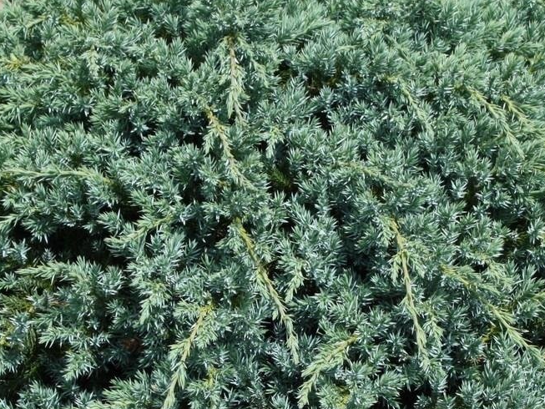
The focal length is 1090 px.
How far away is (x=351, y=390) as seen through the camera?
283 cm

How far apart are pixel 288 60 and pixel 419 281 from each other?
2.50 ft

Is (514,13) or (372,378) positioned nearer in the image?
(372,378)

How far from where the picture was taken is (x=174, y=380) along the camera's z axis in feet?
9.03

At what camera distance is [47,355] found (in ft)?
10.3

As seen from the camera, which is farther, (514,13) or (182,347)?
(514,13)

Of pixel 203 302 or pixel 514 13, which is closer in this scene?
pixel 203 302

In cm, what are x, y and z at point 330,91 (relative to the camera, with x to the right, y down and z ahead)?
(17, -33, 316)

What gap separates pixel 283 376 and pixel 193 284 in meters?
0.36

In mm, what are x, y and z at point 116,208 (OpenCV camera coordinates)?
(-449, 12, 3178)

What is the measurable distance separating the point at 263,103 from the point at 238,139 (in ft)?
0.45

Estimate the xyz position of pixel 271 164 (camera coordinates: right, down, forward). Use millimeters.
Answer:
(-1, -110, 3061)

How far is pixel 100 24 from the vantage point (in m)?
3.34

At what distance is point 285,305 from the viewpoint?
2.93m

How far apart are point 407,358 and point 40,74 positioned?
1.38m

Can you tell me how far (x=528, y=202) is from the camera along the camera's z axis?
3.04 metres

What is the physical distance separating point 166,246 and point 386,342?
65 cm

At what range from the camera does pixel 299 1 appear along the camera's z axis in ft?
11.0

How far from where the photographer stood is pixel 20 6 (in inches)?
147

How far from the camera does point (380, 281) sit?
292cm

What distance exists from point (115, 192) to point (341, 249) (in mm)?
652
